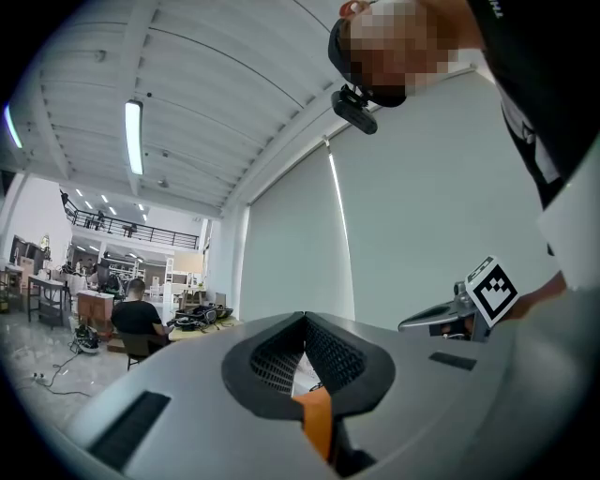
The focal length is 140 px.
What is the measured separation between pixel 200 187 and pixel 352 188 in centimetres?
261.2

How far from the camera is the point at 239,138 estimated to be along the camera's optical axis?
1.458 metres

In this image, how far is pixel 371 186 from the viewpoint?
89.6cm

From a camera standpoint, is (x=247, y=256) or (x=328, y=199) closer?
(x=328, y=199)

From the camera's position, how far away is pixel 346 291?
91.7cm

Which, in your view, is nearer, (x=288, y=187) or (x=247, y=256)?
(x=288, y=187)

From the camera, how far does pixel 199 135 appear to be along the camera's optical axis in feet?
4.188

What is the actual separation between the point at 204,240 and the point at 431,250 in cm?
602.4

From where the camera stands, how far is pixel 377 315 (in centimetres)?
73.1

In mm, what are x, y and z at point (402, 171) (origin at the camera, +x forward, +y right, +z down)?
(747, 646, -458)

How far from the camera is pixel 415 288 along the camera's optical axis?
0.615 m

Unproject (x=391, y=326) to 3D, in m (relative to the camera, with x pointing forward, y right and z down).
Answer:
(0.661, 0.508, 0.486)

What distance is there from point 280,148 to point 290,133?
0.217 m

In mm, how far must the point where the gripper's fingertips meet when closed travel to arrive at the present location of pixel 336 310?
977

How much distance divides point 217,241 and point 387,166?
3.365m

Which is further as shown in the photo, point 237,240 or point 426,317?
point 237,240

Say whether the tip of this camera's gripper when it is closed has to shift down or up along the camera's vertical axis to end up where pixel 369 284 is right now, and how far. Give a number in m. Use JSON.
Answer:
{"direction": "down", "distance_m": 0.209}

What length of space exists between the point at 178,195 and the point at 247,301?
2545 millimetres

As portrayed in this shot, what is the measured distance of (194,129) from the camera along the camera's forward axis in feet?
3.889

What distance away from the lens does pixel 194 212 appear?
2527mm

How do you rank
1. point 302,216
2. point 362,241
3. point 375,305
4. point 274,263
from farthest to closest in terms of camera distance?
point 274,263, point 302,216, point 362,241, point 375,305

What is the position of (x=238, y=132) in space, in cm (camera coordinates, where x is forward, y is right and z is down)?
(138.0, -77.5, -132.7)

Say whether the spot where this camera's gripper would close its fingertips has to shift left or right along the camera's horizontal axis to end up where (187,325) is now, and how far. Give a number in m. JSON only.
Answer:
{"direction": "left", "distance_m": 0.988}

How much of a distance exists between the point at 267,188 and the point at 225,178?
0.846 metres

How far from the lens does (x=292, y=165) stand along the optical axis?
63.08 inches

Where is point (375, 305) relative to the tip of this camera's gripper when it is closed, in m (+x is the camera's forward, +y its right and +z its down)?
(0.641, 0.427, 0.325)

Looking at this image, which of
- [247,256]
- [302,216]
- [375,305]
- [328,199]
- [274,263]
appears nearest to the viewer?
[375,305]
